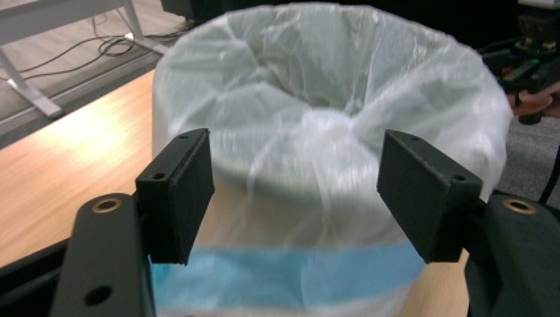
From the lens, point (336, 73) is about 25 cm away.
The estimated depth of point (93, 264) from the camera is 5 cm.
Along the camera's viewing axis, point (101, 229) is 6 cm out.
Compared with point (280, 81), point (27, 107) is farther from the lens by 119 cm.
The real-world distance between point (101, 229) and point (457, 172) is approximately 9 cm.
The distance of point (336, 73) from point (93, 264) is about 24 cm.
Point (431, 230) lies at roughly 8 cm from the camera.
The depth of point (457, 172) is 8 cm.
